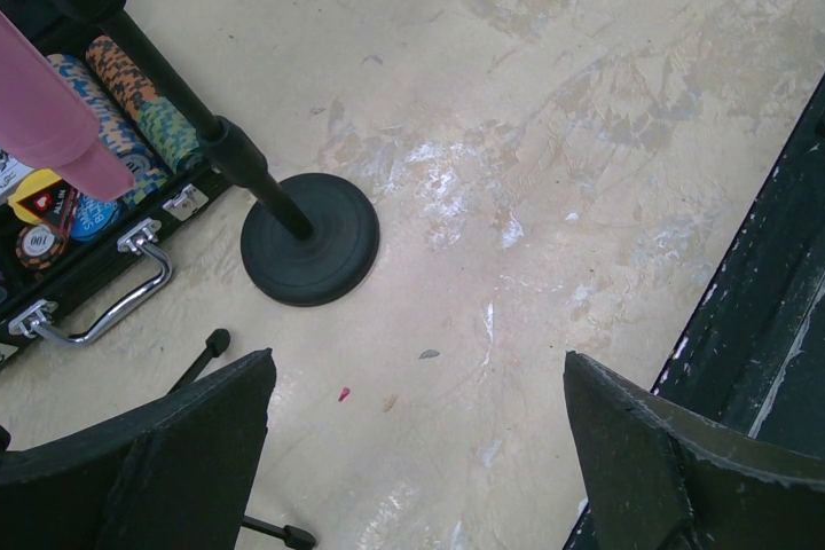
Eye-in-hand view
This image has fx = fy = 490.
<question>Give me the side offset to the black round-based stand at <304, 269>, measured from the fingertips.
[A] left 3.8 inches
[B] right 3.8 inches</question>
<answer>A</answer>
<question>What distance lies between the pink microphone and the tips of the gripper?
[A] 3.0 inches
[B] 6.1 inches
[C] 4.3 inches
[D] 8.8 inches</question>
<answer>B</answer>
<question>What's the approach distance from the fingertips to the black round-based stand at <304, 269>?
[A] 6.7 inches
[B] 11.1 inches</question>
<answer>A</answer>
